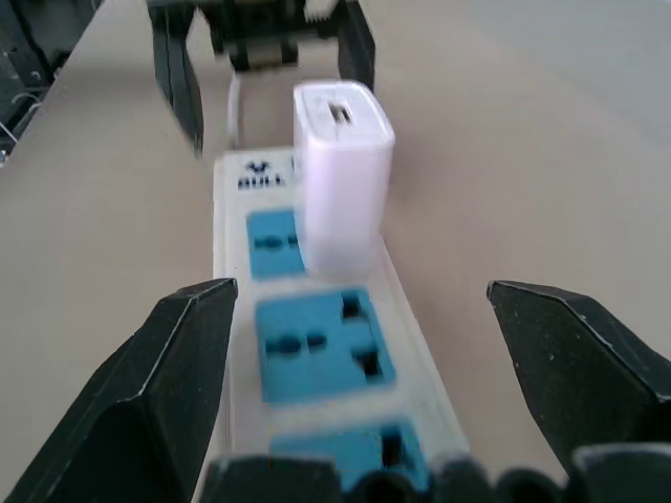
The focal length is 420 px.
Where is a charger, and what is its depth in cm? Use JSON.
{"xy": [341, 178], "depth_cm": 11.3}
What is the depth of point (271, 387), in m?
0.111
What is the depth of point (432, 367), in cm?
11.9
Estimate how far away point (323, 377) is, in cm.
11.4
